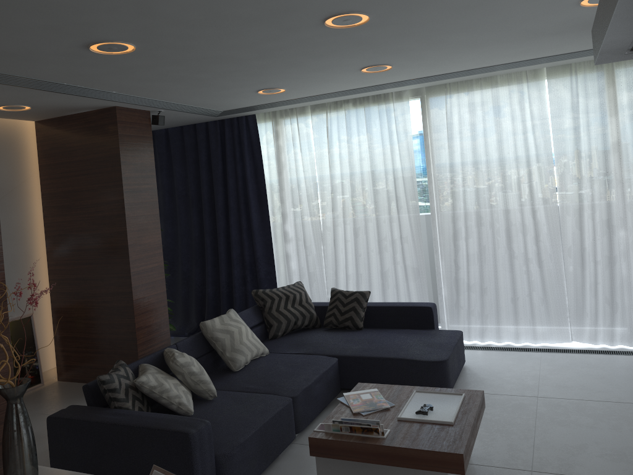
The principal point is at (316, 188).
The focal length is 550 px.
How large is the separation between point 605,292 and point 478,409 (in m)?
2.51

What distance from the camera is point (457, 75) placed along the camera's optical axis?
16.1ft

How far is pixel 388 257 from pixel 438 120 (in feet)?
4.94

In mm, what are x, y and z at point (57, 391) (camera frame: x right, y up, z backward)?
(-2387, -1867, -5038)

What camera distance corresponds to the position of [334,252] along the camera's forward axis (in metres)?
5.96

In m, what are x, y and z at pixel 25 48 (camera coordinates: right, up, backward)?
(-1.60, 0.77, -3.01)

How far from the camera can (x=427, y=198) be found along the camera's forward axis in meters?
5.64

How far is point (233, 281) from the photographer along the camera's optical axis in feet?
20.8

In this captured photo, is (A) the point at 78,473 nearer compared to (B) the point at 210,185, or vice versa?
(A) the point at 78,473

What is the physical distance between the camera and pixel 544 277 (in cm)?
504

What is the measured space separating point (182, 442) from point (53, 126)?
366 centimetres

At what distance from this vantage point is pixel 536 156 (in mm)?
5040

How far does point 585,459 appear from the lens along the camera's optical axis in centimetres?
304

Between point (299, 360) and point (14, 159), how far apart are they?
3.36 metres

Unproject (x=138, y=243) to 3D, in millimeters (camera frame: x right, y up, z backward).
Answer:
(-1647, -504, -5042)

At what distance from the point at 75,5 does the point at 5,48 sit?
807 millimetres

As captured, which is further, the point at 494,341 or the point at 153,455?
the point at 494,341

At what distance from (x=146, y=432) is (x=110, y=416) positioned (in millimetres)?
301

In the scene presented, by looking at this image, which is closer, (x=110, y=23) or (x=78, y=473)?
(x=78, y=473)

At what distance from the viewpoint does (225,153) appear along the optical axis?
6.35 m

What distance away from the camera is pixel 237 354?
4.16 meters

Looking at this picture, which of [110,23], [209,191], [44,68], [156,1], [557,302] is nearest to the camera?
[156,1]

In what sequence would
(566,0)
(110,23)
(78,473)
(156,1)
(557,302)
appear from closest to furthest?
(78,473) < (156,1) < (110,23) < (566,0) < (557,302)
